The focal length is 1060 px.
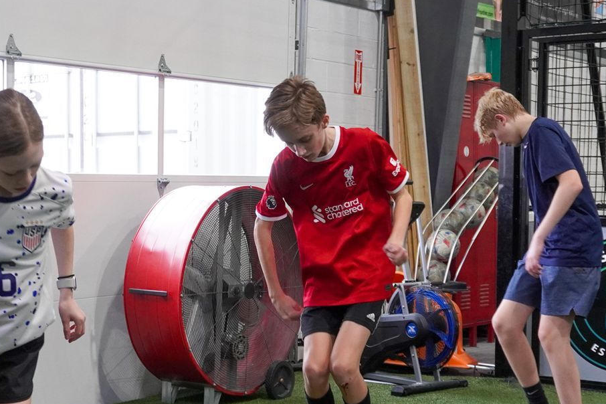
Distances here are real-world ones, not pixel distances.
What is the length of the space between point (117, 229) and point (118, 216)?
3.1 inches

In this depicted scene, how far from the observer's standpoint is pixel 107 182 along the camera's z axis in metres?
6.18

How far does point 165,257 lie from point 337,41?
2.98 metres

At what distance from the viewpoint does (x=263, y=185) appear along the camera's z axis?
7632 mm

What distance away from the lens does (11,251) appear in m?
2.57

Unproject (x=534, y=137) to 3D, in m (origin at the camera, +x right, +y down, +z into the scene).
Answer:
(1.01, -0.28, 4.82)

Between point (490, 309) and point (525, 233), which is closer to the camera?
point (525, 233)

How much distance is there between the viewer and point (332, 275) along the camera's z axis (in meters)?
3.86

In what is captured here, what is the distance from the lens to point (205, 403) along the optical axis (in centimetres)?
602

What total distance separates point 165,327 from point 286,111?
249 centimetres

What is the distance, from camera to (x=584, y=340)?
686 centimetres

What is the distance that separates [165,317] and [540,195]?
6.96 ft

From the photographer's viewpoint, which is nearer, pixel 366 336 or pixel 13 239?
pixel 13 239

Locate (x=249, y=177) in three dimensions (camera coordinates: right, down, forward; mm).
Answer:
(-388, -174, 7657)

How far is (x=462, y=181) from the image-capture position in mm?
8424

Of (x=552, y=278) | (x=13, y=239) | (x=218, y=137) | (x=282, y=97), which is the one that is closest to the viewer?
(x=13, y=239)

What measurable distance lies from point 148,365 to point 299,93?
290 centimetres

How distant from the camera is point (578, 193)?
4.70 metres

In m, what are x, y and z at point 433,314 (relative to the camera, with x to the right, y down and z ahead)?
(0.83, 0.72, 6.89)

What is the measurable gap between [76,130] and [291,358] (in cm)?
201

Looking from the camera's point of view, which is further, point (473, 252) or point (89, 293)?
point (473, 252)

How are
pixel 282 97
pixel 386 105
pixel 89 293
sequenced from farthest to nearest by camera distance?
1. pixel 386 105
2. pixel 89 293
3. pixel 282 97

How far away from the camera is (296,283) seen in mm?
6427
